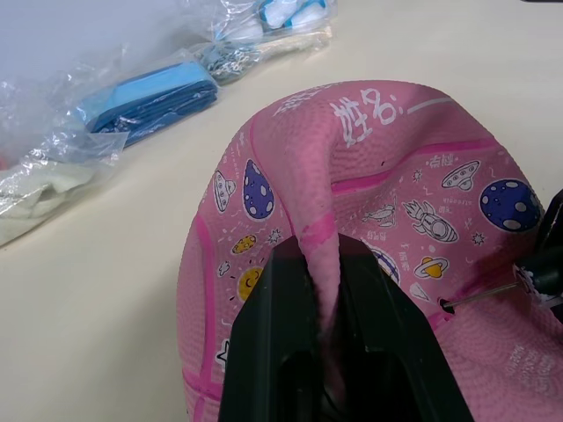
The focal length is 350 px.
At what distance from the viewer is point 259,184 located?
0.117 metres

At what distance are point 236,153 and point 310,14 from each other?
0.587m

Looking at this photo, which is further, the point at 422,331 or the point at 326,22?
the point at 326,22

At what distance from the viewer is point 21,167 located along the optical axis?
0.340 m

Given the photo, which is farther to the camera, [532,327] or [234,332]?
[532,327]

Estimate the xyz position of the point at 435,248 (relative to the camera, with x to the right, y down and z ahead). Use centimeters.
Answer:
(6.0, 1.4, 13.5)

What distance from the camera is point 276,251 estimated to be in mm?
75

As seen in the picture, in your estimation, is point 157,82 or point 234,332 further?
point 157,82

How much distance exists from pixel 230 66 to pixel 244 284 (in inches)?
19.76

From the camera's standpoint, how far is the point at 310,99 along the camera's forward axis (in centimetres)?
10.0

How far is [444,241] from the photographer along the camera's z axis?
0.136 metres

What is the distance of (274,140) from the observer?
96 mm

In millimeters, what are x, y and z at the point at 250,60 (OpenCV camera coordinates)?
(-51, -246, 551)

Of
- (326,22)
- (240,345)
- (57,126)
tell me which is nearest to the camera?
(240,345)

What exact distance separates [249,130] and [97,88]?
48.6 centimetres

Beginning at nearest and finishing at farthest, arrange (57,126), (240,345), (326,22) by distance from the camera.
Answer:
(240,345) → (57,126) → (326,22)

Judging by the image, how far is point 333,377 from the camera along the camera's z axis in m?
0.065

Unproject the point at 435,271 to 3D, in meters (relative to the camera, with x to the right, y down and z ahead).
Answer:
(0.060, 0.023, 0.135)

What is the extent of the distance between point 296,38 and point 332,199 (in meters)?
0.564

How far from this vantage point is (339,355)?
0.066m

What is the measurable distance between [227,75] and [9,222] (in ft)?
1.145

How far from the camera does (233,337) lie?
0.062 m

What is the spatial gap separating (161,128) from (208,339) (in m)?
0.419
